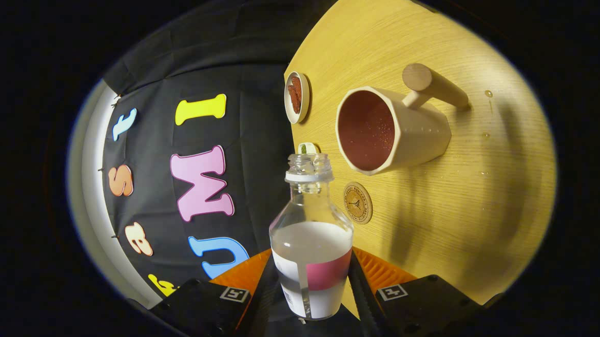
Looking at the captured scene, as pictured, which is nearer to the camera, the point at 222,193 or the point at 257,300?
the point at 257,300

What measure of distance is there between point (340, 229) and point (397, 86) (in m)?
0.255

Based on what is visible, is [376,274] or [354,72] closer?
[376,274]

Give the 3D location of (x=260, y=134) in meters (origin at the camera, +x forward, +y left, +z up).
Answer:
(0.739, 0.181, 0.179)

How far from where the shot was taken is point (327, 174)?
0.104m

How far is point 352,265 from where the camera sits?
0.102m

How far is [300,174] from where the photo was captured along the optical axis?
102 millimetres

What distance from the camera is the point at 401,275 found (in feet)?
0.238

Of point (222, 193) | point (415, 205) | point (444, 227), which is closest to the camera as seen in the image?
point (444, 227)

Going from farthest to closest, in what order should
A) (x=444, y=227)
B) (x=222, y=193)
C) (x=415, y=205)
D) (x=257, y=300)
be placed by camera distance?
(x=222, y=193) → (x=415, y=205) → (x=444, y=227) → (x=257, y=300)

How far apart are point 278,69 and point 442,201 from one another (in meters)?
1.028

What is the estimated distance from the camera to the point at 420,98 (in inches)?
4.05

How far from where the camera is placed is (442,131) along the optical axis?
5.35 inches

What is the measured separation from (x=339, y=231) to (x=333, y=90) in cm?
39.2

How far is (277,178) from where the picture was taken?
72.8 centimetres

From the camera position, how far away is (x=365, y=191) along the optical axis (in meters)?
0.319

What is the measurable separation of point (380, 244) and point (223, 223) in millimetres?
625

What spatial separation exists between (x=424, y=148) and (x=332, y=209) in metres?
0.123

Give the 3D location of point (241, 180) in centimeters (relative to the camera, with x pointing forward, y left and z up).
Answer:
(69.0, 25.2, -5.3)

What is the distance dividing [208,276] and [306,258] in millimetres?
873

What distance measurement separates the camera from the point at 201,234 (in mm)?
608

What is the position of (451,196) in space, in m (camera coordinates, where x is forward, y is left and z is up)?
(0.150, -0.199, -0.037)
